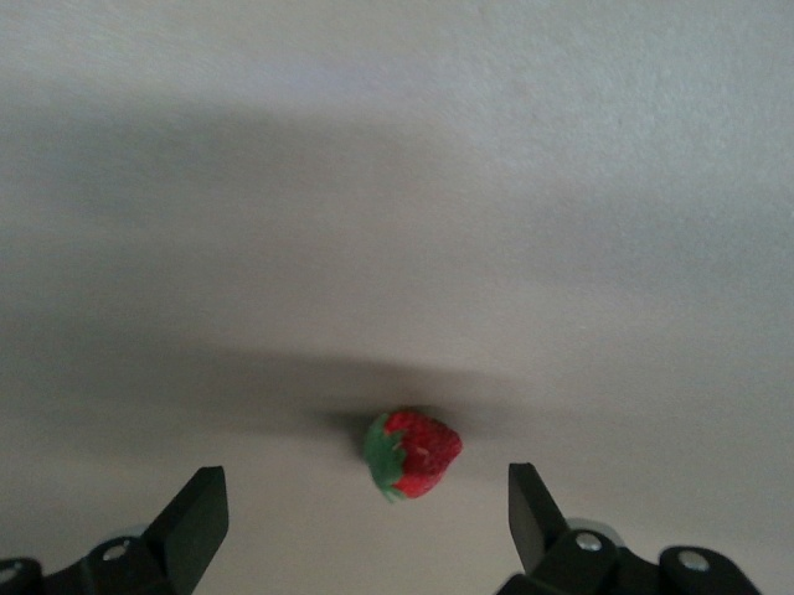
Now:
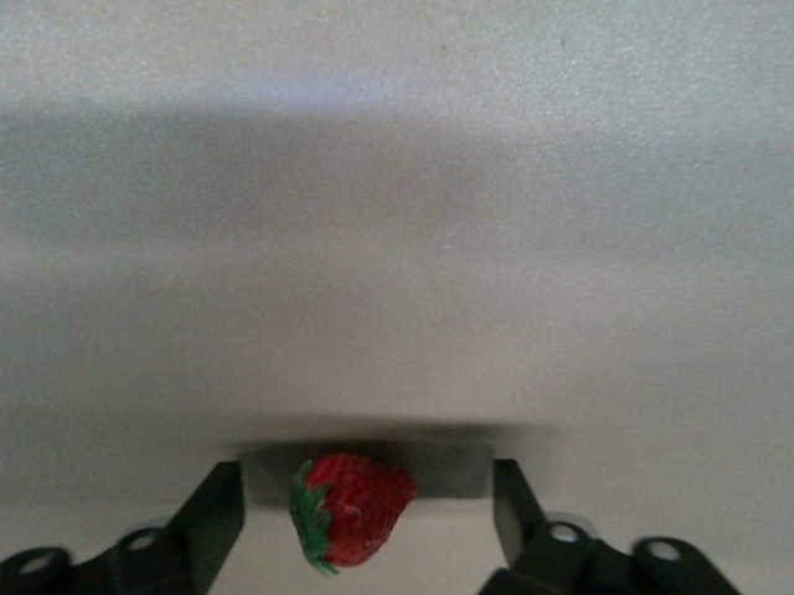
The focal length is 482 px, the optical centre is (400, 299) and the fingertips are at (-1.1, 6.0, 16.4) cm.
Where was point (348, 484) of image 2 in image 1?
[418, 433]
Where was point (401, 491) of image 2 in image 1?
[454, 445]
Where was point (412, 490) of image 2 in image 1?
[460, 446]
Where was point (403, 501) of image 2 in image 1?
[455, 453]
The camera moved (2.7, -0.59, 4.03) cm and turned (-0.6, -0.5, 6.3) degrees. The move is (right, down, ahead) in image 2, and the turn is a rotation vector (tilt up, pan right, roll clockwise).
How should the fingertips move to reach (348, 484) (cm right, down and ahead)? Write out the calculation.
In image 1: (418, 433)
Lens distortion: small
Corrected for the turn = (418, 433) rotated by (0.6, 0.5, -6.3) degrees = (436, 425)
Parallax in x = 436 - 348 = 88 px
Pixels from centre = 436 - 400 = 36 px
Depth = (focal length * move right - pixels from centre * move ahead) / parallax = (482 * 2.7 - 36 * 4.03) / 88 = (1301.4 - 145.08) / 88 = 1156.32 / 88 = 13.1 cm
Right of the camera = (x - centre x) * depth / focal length = (348 - 400) * 13.1 / 482 = -1.4 cm
Down from the camera = (y - centre y) * depth / focal length = (484 - 299) * 13.1 / 482 = 5.0 cm
Offset = (right, down, depth) - fingertips = (-1.4, 5.0, 13.1) - (-1.1, 6.0, 16.4) = (-0.3, -1.0, -3.3) cm
Between the fingers? maybe
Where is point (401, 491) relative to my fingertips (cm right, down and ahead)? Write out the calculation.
In image 1: (454, 445)
Lens distortion: small
Corrected for the turn = (454, 445) rotated by (0.6, 0.5, -6.3) degrees = (473, 433)
Parallax in x = 473 - 401 = 72 px
Pixels from centre = 473 - 400 = 73 px
Depth = (focal length * move right - pixels from centre * move ahead) / parallax = (482 * 2.7 - 73 * 4.03) / 72 = (1301.4 - 294.19) / 72 = 1007.21 / 72 = 14.0 cm
Right of the camera = (x - centre x) * depth / focal length = (401 - 400) * 14.0 / 482 = 0.0 cm
Down from the camera = (y - centre y) * depth / focal length = (491 - 299) * 14.0 / 482 = 5.6 cm
Offset = (right, down, depth) - fingertips = (0.0, 5.6, 14.0) - (-1.1, 6.0, 16.4) = (1.1, -0.4, -2.4) cm
Between the fingers? yes
